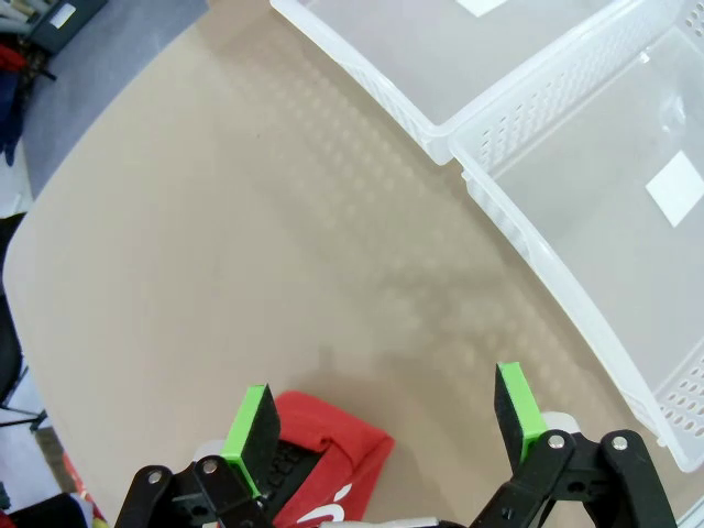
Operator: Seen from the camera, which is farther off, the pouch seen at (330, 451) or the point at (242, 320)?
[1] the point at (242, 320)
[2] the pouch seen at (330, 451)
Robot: 1
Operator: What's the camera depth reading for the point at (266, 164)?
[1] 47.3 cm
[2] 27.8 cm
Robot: 2
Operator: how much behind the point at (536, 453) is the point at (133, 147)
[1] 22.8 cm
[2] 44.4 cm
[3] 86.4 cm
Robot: 1
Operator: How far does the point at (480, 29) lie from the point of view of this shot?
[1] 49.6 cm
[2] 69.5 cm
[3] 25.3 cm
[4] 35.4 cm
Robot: 3
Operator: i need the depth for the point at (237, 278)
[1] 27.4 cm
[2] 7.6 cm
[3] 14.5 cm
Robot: 1
